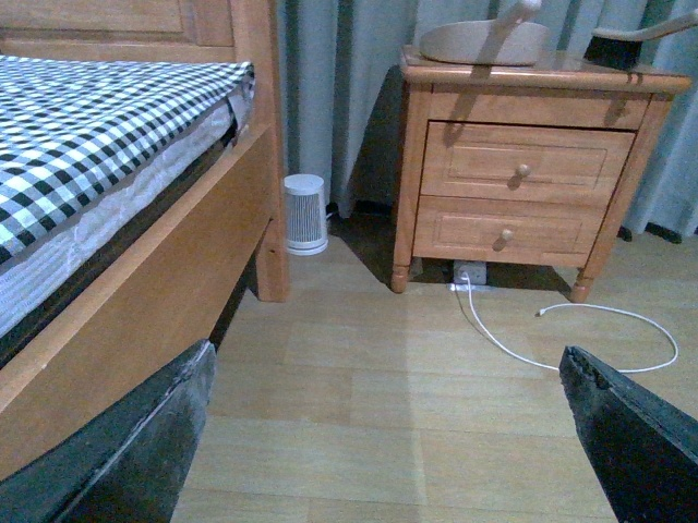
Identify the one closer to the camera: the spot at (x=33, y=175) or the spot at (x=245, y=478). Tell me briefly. The spot at (x=33, y=175) is nearer the lens.
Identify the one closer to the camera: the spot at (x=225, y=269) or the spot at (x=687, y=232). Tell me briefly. The spot at (x=225, y=269) is nearer the lens.
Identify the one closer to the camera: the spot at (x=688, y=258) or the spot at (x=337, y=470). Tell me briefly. The spot at (x=337, y=470) is nearer the lens.
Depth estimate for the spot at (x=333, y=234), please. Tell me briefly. I'd say 1.250 meters.
